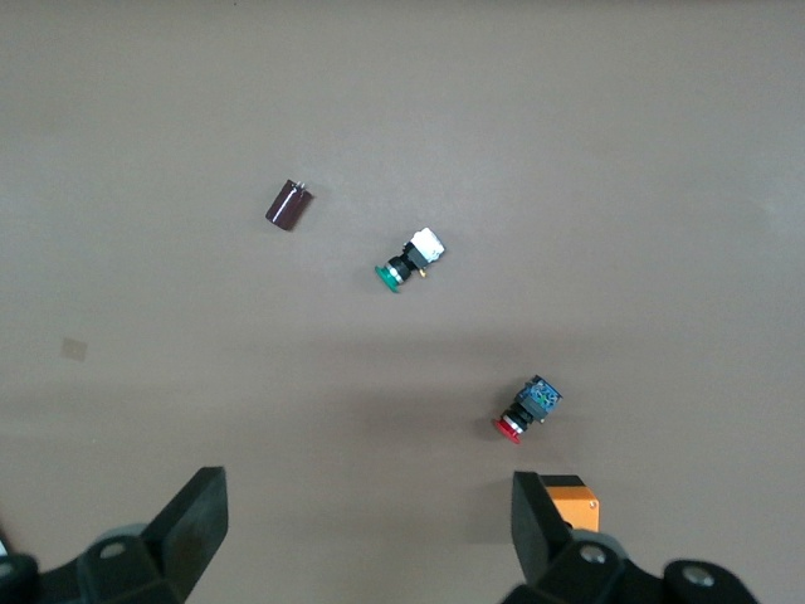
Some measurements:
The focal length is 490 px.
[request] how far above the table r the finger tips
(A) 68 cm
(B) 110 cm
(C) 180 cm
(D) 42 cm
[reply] D
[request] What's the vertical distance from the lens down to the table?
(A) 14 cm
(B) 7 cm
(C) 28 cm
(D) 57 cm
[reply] D
